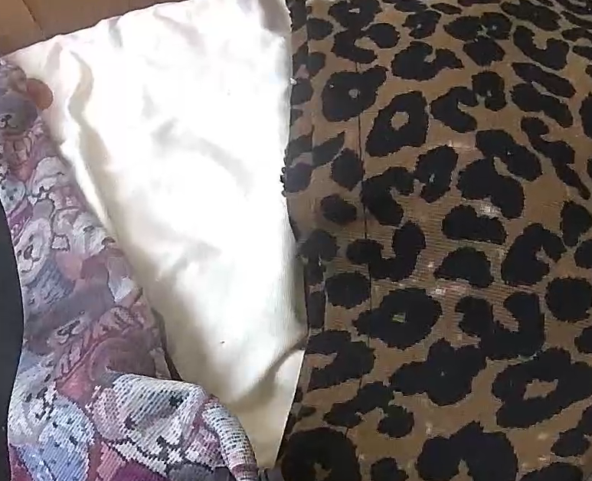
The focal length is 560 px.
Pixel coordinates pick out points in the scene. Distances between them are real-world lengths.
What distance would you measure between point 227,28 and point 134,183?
0.430 feet

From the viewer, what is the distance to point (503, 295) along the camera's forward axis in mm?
189

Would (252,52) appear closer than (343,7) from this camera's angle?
No

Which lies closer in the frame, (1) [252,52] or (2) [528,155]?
(2) [528,155]

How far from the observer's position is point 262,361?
0.224 metres

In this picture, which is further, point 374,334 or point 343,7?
point 343,7

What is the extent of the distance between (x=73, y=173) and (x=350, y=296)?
7.41 inches

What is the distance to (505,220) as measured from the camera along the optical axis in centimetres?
18.9

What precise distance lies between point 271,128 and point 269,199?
1.98 inches

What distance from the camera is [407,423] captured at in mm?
190

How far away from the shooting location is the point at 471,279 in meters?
0.194

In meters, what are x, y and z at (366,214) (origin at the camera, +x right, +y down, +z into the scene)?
(0.025, -0.010, 0.203)

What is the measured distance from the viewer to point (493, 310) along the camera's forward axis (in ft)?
0.624

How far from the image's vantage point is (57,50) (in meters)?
0.411

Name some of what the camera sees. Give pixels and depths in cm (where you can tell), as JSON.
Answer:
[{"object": "white pillow", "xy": [179, 149], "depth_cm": 31.4}, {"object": "teddy-bear patterned garment", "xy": [96, 408]}, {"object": "leopard-print cushion", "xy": [524, 226], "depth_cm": 18.7}]

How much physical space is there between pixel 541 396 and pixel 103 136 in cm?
28.3

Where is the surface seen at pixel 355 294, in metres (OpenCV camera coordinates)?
(0.023, 0.020, 0.213)

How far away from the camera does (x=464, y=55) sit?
0.715ft
